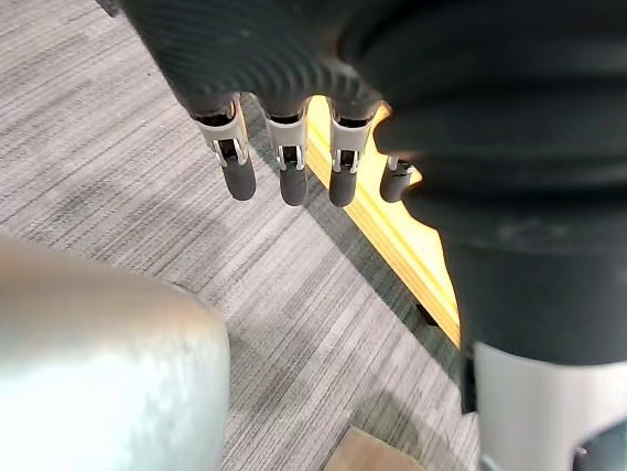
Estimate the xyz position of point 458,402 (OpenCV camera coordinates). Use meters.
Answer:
(0.328, 0.375, 0.707)

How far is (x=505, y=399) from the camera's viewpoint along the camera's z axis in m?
0.064

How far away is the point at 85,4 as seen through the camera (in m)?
0.535

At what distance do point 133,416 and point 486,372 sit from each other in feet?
0.344

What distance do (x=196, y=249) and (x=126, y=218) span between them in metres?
0.106

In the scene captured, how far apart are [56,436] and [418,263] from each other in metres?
0.514

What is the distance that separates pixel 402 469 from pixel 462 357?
0.568 m

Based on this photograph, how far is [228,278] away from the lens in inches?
21.36

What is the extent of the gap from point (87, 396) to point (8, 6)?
65.0cm

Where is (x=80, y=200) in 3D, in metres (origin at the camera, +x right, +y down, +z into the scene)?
(-0.323, -0.048, 0.479)

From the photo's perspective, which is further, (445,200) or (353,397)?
(353,397)

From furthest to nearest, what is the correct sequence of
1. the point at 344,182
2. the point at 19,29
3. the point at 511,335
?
the point at 19,29, the point at 344,182, the point at 511,335

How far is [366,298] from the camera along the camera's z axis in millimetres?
651

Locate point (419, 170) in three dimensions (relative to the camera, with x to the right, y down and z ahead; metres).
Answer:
(0.023, -0.014, 0.071)

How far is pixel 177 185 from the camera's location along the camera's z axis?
540 millimetres

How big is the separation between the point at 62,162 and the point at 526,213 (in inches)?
22.85

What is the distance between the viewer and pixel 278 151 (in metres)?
0.148

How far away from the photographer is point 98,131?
0.507m

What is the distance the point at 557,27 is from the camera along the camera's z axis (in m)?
0.043

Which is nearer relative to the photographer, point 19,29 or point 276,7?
point 276,7

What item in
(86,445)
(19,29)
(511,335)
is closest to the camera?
(511,335)

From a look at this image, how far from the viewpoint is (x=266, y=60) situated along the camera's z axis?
0.259ft

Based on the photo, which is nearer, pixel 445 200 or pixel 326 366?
pixel 445 200
